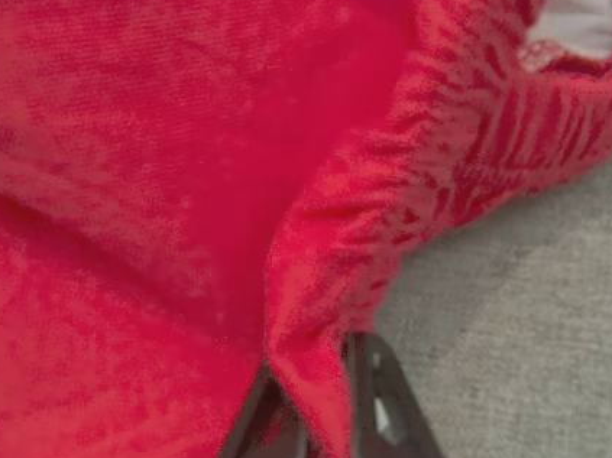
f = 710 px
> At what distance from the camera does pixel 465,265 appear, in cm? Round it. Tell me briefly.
Roughly 12cm from the viewpoint.
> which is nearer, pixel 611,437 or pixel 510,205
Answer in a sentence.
Pixel 611,437 is the nearer one.
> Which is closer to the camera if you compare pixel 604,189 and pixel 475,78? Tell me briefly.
Pixel 475,78.
